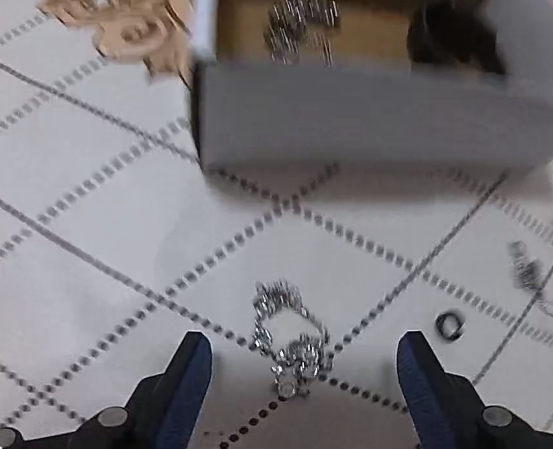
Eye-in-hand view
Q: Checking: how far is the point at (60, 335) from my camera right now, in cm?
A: 13.2 cm
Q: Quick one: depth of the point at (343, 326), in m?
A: 0.151 m
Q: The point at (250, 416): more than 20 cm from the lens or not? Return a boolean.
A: False
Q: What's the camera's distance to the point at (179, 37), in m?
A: 0.182 m
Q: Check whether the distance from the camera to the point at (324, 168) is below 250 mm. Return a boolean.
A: True
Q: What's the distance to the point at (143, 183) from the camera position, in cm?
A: 15.6 cm
